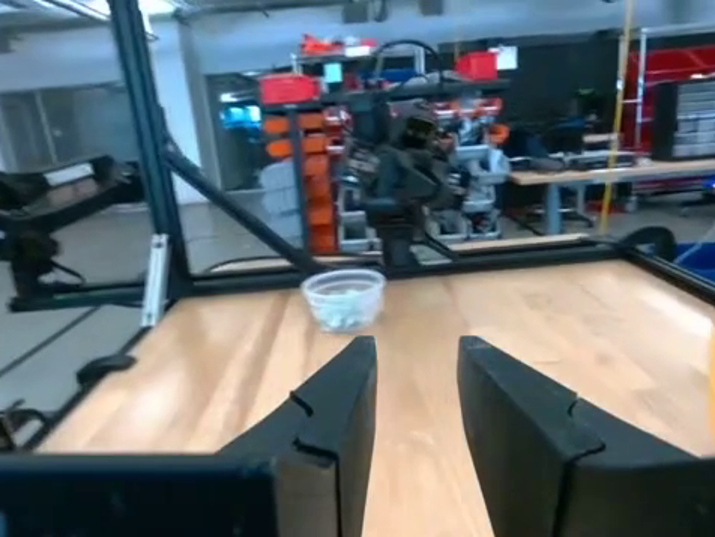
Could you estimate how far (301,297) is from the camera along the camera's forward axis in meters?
0.745

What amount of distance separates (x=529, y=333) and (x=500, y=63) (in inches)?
157.87

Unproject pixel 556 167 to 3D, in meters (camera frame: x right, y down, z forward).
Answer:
(1.003, -0.506, 2.422)

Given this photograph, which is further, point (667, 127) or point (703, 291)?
point (667, 127)

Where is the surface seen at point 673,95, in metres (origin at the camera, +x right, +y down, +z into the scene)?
(1.567, -0.856, 2.360)

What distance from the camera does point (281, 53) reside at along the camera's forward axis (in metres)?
4.831

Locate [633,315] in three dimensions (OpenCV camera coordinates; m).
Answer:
(0.331, 0.056, 0.573)

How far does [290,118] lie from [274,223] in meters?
0.607

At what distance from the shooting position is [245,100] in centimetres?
497.3

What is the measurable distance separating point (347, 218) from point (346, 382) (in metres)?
2.377

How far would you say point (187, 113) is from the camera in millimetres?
5011

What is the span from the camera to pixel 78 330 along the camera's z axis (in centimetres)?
301.4

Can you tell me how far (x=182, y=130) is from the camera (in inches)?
198.88

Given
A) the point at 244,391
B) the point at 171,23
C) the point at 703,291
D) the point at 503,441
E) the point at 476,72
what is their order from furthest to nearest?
the point at 171,23 → the point at 476,72 → the point at 703,291 → the point at 244,391 → the point at 503,441

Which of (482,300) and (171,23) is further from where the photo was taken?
(171,23)

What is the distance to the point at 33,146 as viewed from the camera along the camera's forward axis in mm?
5071

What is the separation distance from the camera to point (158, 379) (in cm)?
53.0

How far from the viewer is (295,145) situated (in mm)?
2621

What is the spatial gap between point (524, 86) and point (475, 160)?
2.110m

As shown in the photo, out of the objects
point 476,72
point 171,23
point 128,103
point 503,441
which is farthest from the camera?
point 171,23

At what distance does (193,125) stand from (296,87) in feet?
9.483

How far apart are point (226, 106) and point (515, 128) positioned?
3480 mm

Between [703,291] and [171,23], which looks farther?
[171,23]
